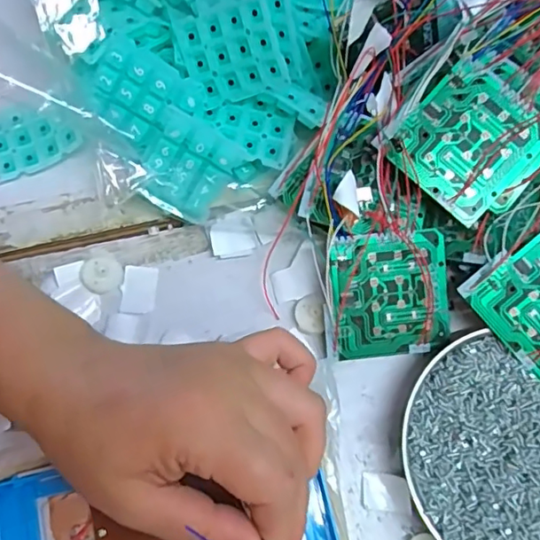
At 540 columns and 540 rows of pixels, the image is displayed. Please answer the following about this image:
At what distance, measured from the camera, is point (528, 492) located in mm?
282

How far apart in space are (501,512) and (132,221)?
26.3 cm

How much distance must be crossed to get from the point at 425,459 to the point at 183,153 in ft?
0.709

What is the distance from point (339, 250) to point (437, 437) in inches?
4.63

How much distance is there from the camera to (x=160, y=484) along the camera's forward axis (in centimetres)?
21.3

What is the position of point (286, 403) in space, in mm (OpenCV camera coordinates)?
(7, 58, 236)

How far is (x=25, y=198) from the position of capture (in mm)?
333

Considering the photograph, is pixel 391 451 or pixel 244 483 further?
pixel 391 451

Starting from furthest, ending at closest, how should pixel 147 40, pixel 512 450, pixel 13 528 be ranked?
pixel 147 40 → pixel 512 450 → pixel 13 528

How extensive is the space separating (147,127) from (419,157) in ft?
0.517

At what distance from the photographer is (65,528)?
263 millimetres

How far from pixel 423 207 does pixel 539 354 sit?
106 millimetres

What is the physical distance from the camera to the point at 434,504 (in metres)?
0.282

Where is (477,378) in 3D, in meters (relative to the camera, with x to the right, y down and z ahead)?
(0.117, 0.061, 0.305)

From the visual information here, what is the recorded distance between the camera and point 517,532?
0.274 m

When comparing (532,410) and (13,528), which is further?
(532,410)

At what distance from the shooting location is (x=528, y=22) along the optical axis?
1.000ft

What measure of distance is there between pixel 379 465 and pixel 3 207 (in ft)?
0.888

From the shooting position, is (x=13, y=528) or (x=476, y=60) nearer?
(x=13, y=528)

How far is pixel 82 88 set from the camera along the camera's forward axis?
0.315 meters

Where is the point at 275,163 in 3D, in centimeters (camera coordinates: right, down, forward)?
(0.3, -6.3, 32.2)

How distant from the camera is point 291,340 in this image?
0.261m

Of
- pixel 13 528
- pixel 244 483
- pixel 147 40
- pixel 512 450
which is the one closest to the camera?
pixel 244 483
